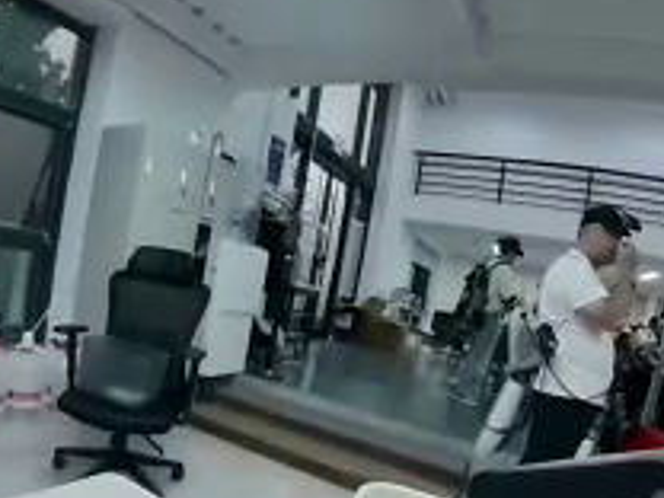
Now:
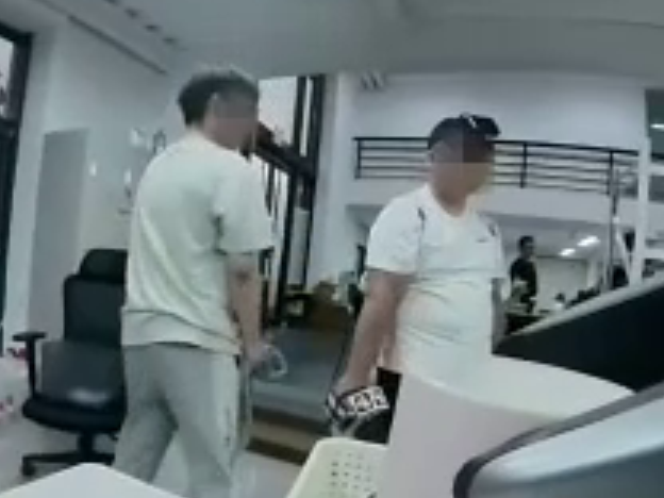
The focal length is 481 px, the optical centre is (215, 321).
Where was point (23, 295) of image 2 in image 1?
[71, 286]
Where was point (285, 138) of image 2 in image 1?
[346, 148]
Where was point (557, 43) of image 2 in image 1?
[632, 65]
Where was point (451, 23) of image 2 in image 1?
[523, 39]
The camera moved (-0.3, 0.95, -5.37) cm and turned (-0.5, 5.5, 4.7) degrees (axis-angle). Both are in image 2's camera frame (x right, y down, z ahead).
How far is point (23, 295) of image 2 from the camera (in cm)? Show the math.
Same point in image 1: (71, 286)
Lens distortion: small
Without the rotation = (71, 286) rotated by (0.5, -5.5, -4.7) degrees = (16, 295)
Parallax in x = 16 - 23 = -7 px, too small to triangulate
Depth ≈ 294.7 cm
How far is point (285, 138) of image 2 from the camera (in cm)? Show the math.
Same point in image 1: (346, 148)
Lens distortion: too large to triangulate
Depth ≈ 506.1 cm
